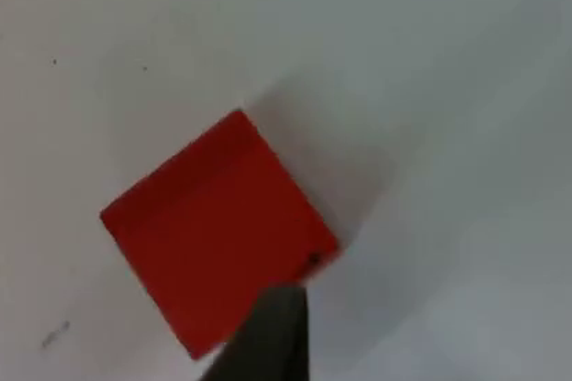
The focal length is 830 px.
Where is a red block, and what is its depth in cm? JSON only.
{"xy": [217, 227], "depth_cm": 23.1}
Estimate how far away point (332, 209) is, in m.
0.285
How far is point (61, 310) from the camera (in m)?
0.277
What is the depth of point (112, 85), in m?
0.294
